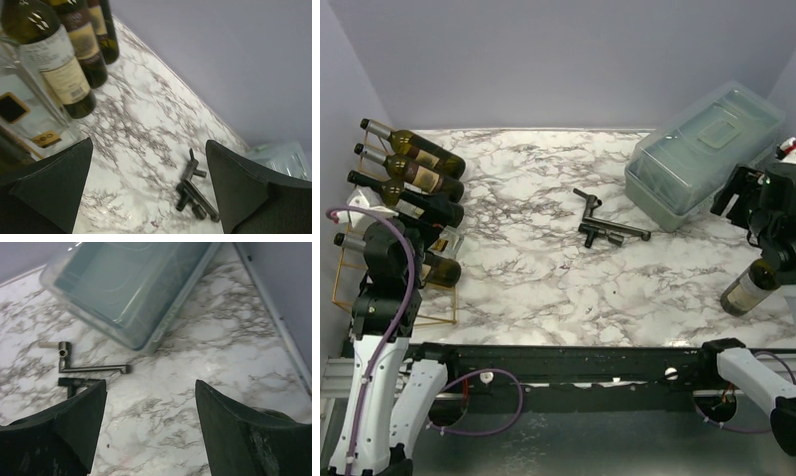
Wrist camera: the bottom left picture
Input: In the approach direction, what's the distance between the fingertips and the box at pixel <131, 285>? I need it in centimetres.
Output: 18.2
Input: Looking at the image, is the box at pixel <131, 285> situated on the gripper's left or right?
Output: left
